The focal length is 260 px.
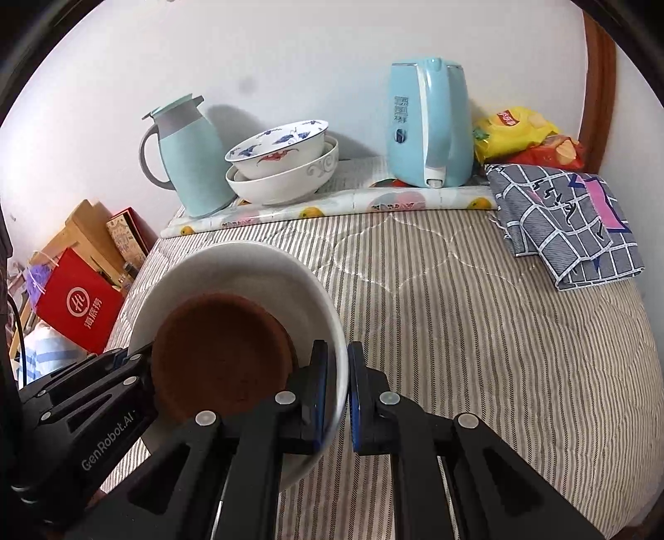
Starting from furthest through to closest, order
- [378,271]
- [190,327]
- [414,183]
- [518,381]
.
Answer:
[414,183] → [378,271] → [518,381] → [190,327]

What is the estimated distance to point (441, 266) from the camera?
282mm

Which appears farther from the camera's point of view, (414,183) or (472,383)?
(414,183)

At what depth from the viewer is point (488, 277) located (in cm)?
25.9

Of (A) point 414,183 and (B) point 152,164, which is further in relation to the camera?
(B) point 152,164

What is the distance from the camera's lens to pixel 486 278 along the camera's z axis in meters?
0.26

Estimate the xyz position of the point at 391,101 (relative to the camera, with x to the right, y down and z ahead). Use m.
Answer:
(0.080, -0.271, 0.303)

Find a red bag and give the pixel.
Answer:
(79, 312)

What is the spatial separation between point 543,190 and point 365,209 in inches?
10.43

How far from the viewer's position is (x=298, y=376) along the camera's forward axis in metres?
0.09

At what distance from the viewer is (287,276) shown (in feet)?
0.39

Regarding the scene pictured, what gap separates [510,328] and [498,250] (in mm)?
111

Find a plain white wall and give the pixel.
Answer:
(291,54)

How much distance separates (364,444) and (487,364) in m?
0.20

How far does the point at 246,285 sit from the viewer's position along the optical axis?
134 millimetres

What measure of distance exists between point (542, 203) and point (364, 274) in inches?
10.36

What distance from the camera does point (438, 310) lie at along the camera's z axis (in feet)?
0.82

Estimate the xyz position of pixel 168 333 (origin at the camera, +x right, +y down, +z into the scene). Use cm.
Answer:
(-8.3, 2.4, 10.4)

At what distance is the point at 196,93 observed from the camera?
35.5cm
